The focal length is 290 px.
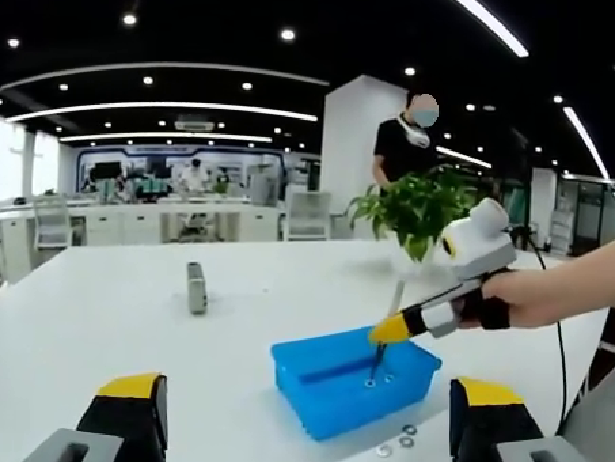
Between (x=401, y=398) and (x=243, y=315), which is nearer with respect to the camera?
(x=401, y=398)

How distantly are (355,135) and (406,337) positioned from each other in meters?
3.30

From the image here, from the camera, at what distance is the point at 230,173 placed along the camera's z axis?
5266mm

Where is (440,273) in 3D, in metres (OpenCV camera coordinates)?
(0.430, 0.136, 0.851)

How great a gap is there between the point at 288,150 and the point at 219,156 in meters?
1.34

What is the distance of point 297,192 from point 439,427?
290.5 cm

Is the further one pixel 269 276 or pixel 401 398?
pixel 269 276

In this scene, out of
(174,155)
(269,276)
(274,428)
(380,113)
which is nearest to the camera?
(274,428)

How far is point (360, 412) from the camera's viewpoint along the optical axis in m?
0.23

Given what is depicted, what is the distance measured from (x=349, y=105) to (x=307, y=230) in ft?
5.64

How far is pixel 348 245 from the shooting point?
124.4 cm

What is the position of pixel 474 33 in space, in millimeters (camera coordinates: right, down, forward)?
(1612, -1960, 1952)

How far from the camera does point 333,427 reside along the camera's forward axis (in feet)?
0.73

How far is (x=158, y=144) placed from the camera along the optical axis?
493.2 centimetres

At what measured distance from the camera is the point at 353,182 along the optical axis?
3302 mm

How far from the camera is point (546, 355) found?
1.080 ft

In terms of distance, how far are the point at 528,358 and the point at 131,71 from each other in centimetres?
465.5

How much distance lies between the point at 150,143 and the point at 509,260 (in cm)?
599.8

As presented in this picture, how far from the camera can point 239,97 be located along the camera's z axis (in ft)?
15.12

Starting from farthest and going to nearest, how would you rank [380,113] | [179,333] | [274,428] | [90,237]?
[380,113] > [90,237] > [179,333] > [274,428]

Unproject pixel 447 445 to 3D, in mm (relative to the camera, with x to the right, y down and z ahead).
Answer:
(138, 209, 199)

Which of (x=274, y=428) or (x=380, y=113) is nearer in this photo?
(x=274, y=428)

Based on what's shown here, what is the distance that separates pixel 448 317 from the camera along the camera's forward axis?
24.3 centimetres
